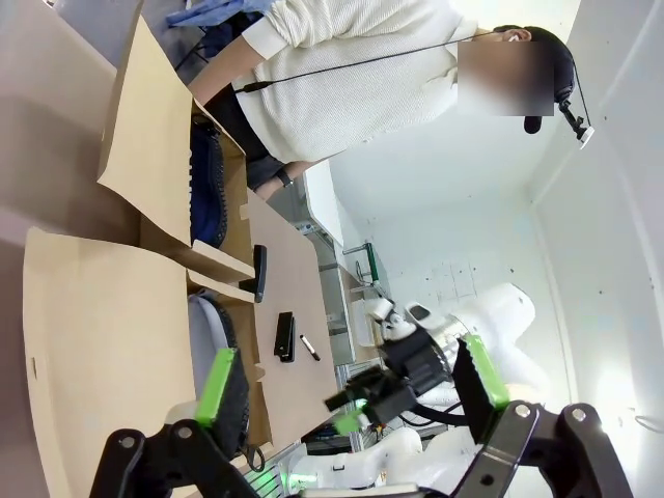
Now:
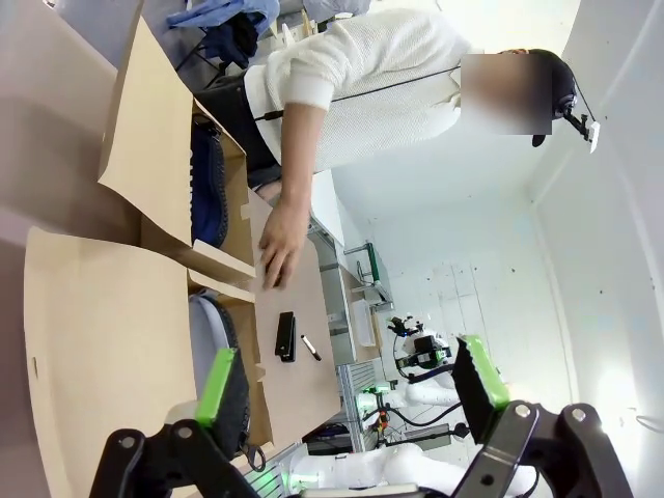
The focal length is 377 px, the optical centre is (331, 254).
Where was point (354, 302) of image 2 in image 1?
[353, 302]
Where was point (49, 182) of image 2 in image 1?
[48, 181]
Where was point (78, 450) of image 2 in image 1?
[77, 451]
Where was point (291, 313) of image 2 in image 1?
[290, 313]
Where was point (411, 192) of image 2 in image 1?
[410, 192]
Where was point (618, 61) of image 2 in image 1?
[618, 62]
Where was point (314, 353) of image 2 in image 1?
[313, 353]
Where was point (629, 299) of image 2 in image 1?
[628, 299]
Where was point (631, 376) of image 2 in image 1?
[630, 376]
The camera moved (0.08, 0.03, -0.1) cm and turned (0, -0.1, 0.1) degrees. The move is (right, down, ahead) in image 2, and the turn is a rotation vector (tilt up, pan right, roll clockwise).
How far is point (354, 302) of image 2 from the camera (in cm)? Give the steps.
Same point in image 1: (353, 302)
Lens distortion: small
With the camera's turn undone = (353, 302) rotated by (0, 0.1, -0.1) degrees = (354, 302)
Disparity in x = 354 - 354 = 0 px, too small to triangulate
Depth by eye ≈ 245.2 cm
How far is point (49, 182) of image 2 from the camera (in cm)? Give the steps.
Same point in image 1: (48, 181)
Lens distortion: too large to triangulate
Depth by eye ≈ 31.4 cm
